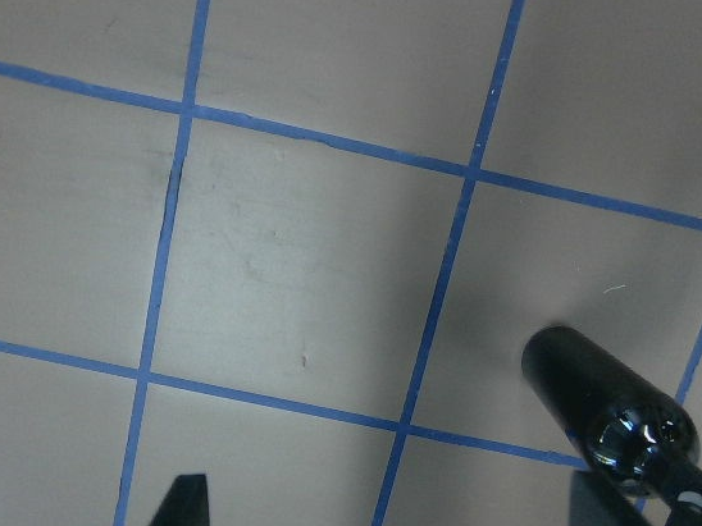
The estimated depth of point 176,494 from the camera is 0.132 m.
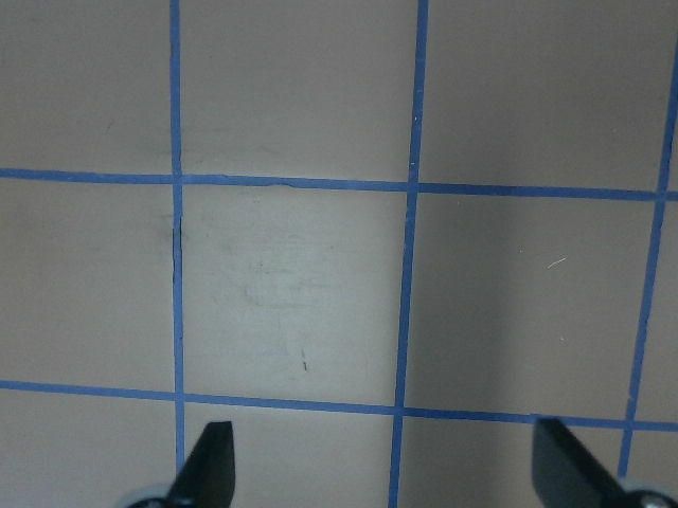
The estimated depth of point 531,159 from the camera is 0.481 m.
